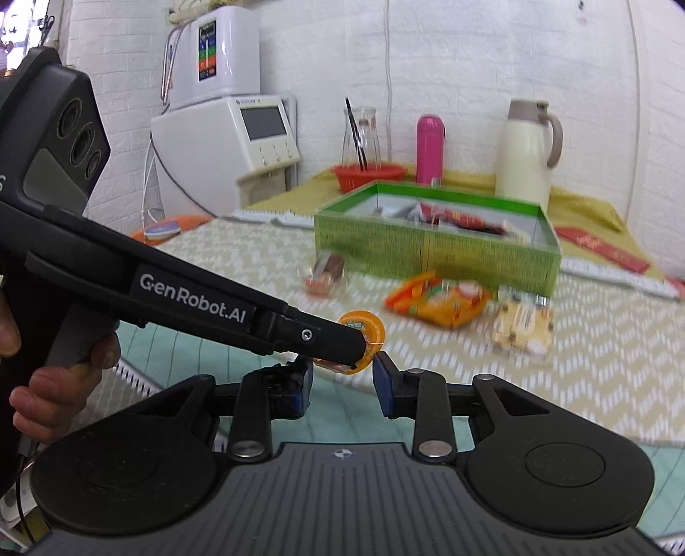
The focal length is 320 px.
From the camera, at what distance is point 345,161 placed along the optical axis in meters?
0.723

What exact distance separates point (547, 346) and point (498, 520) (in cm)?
24.5

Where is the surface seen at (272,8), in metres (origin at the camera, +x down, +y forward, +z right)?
(-0.861, 0.728, -0.227)

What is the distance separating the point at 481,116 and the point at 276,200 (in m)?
0.544

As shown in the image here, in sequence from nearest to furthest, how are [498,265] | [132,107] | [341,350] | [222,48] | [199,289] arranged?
[199,289] → [341,350] → [498,265] → [222,48] → [132,107]

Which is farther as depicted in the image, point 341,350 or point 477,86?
point 477,86

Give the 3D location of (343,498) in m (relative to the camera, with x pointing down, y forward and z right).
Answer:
(0.037, 0.044, 0.000)

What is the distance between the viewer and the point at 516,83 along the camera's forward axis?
1.898 feet

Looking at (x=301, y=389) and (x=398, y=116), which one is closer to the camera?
(x=301, y=389)

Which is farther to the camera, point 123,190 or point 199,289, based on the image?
point 123,190

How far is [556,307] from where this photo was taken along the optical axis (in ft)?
0.967

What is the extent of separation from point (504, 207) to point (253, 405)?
48.6 cm

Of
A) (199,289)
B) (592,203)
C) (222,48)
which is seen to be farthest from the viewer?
(222,48)

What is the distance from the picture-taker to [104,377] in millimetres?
215

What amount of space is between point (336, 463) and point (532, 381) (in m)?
0.220

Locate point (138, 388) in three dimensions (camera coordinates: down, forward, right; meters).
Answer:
(0.090, 0.209, -0.166)

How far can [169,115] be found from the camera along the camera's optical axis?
78.3cm

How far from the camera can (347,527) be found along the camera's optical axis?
0.123ft

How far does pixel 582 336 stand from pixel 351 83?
81.3 centimetres

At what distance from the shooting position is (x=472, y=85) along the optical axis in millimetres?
632

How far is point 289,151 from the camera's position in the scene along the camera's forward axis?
2.848 ft

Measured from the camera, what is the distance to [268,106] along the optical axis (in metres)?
0.793

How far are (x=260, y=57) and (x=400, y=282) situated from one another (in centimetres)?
92.4
